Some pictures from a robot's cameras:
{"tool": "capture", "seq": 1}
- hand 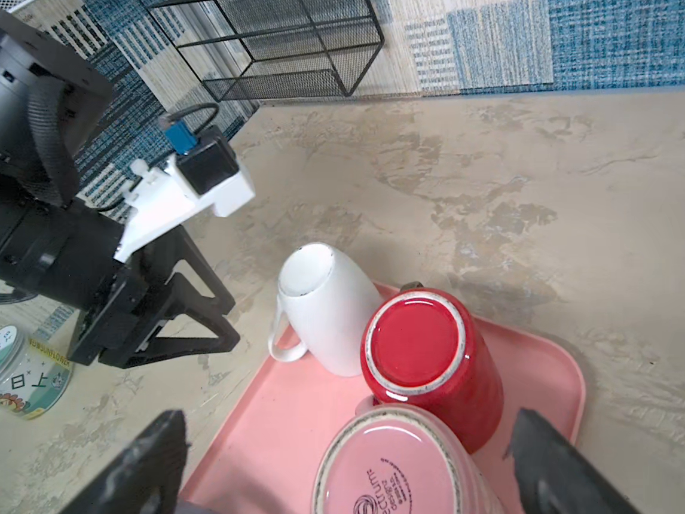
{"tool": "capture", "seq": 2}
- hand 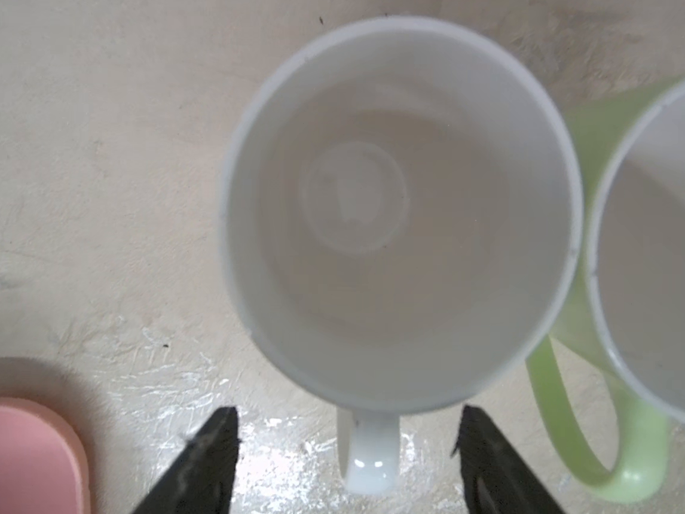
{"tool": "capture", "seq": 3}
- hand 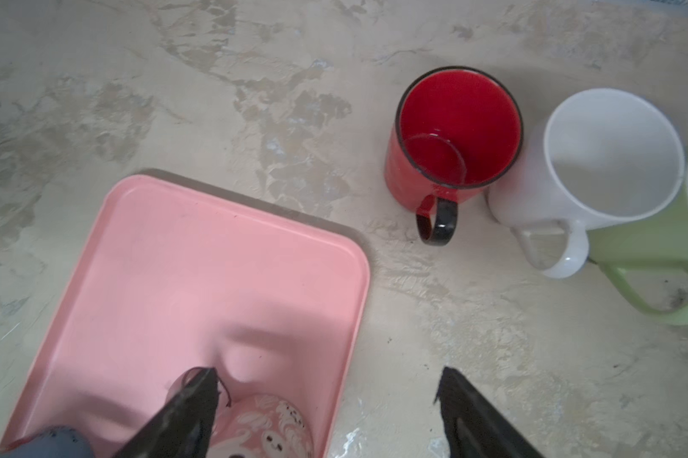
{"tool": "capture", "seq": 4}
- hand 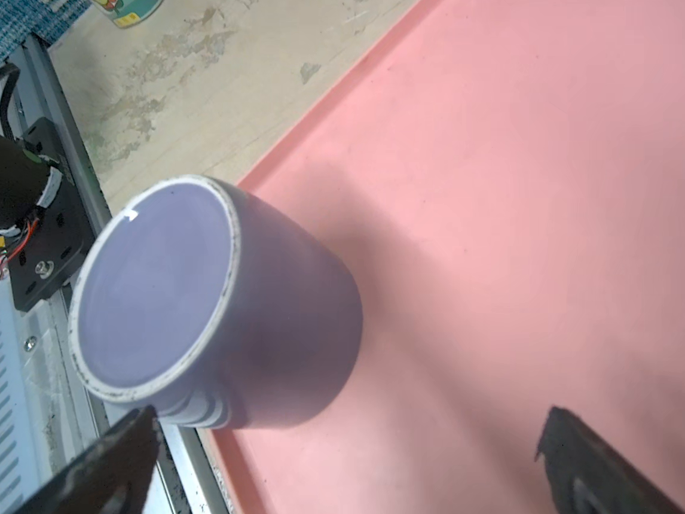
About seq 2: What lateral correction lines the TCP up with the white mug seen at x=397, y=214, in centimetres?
right: 2.4
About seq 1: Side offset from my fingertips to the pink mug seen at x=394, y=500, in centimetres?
right: 2.3
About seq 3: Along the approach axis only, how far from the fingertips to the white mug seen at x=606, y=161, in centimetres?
14.9
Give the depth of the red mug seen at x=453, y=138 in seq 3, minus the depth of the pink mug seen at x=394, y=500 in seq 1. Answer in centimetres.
8.3
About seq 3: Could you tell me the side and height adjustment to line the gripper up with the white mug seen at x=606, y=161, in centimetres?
right: 21.1 and up: 3.2
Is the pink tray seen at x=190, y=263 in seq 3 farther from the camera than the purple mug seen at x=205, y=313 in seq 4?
Yes
